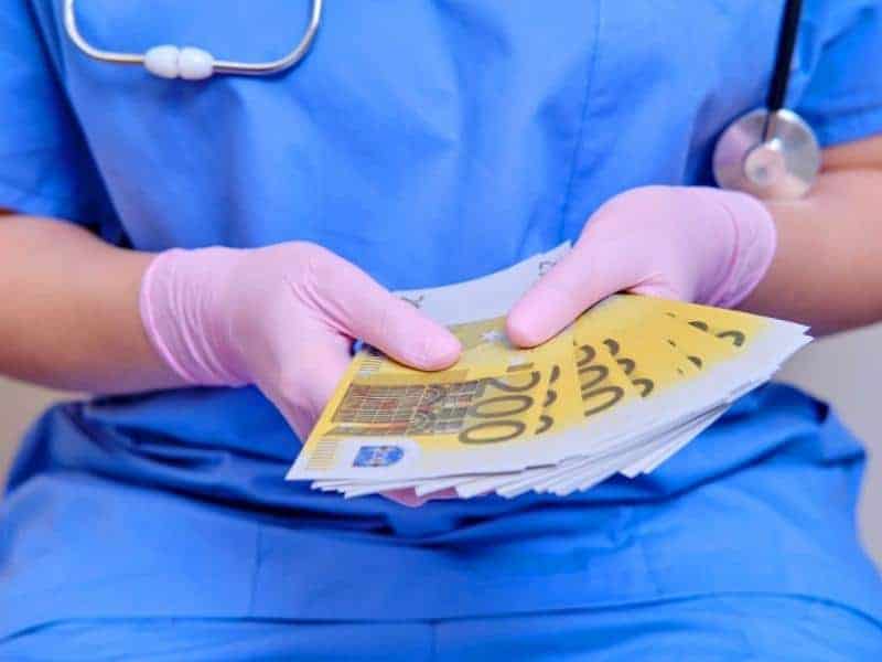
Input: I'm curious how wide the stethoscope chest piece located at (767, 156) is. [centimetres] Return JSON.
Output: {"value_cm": 4.9}
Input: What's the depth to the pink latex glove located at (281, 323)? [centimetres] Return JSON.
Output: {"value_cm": 77.9}
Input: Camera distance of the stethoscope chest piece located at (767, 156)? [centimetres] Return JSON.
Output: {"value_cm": 90.1}
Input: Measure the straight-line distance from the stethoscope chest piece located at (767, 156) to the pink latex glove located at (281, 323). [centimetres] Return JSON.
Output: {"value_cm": 25.9}
